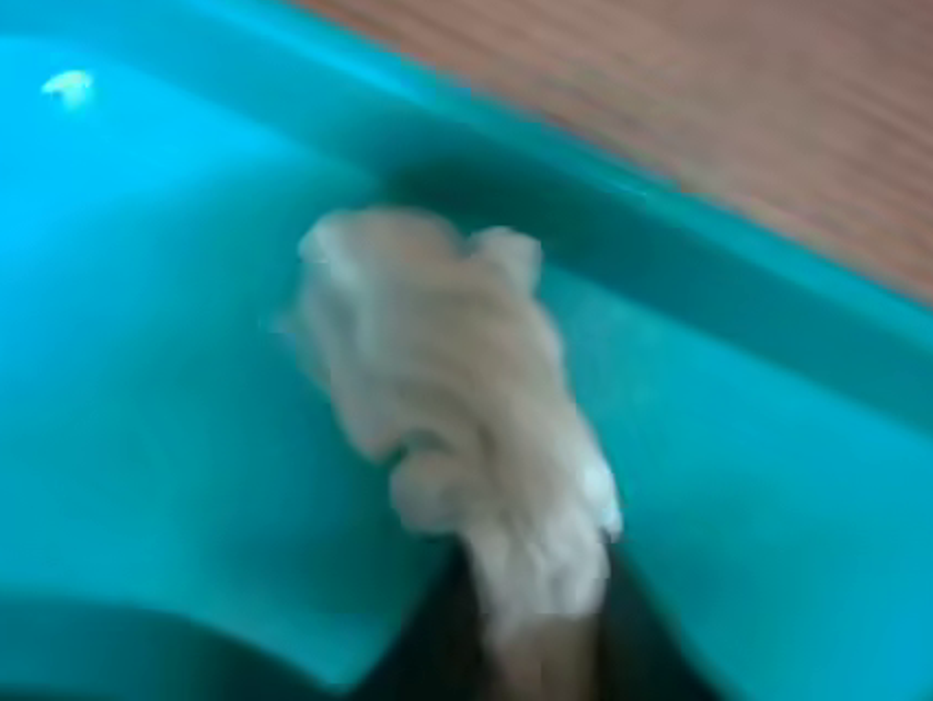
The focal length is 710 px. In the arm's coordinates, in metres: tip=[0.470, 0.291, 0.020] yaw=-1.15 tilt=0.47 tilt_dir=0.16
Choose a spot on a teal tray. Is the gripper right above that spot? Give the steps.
Teal tray: pixel (60, 351)
Going straight down, the gripper lands at: (533, 564)
Error right in the picture ≈ -0.072 m
Error up in the picture ≈ 0.027 m
Picture right, in the arm's axes = (cos(yaw), sin(yaw)) = (cos(-1.15), sin(-1.15)) = (0.408, -0.913)
Picture up, in the arm's axes = (-sin(yaw), cos(yaw)) = (0.913, 0.408)
Move = error right · picture right + error up · picture up = -0.072 · (0.408, -0.913) + 0.027 · (0.913, 0.408) = (-0.005, 0.077) m
Goal = tip + move = (0.470, 0.291) + (-0.005, 0.077) = (0.465, 0.368) m
Distance to move = √((-0.005)² + 0.077²) = 0.077 m
Lined up (within 0.02 m)? 0.077 ≥ 0.02, so no
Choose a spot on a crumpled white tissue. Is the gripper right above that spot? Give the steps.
Crumpled white tissue: pixel (454, 406)
Going straight down, the gripper lands at: (533, 564)
Error right in the picture ≈ -0.010 m
Error up in the picture ≈ 0.021 m
Picture right, in the arm's axes = (cos(yaw), sin(yaw)) = (cos(-1.15), sin(-1.15)) = (0.408, -0.913)
Picture up, in the arm's axes = (-sin(yaw), cos(yaw)) = (0.913, 0.408)
Move = error right · picture right + error up · picture up = -0.010 · (0.408, -0.913) + 0.021 · (0.913, 0.408) = (0.015, 0.018) m
Goal = tip + move = (0.470, 0.291) + (0.015, 0.018) = (0.485, 0.309) m
Distance to move = √(0.015² + 0.018²) = 0.023 m
Lined up (within 0.02 m)? 0.023 ≥ 0.02, so no
